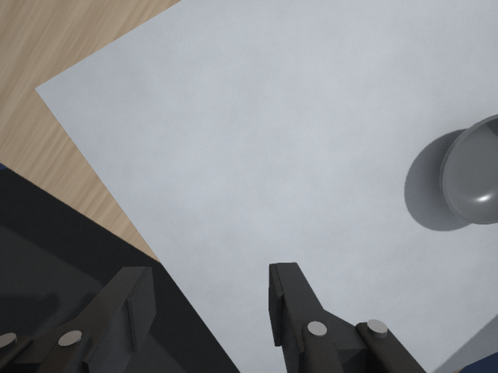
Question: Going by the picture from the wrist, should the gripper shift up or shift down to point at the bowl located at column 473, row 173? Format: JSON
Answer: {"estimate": "up"}

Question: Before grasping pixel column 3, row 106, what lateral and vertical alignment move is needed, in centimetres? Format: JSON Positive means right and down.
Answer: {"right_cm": -16.3, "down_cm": -7.5}

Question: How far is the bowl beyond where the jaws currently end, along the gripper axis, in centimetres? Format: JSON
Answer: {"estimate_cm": 12.6}

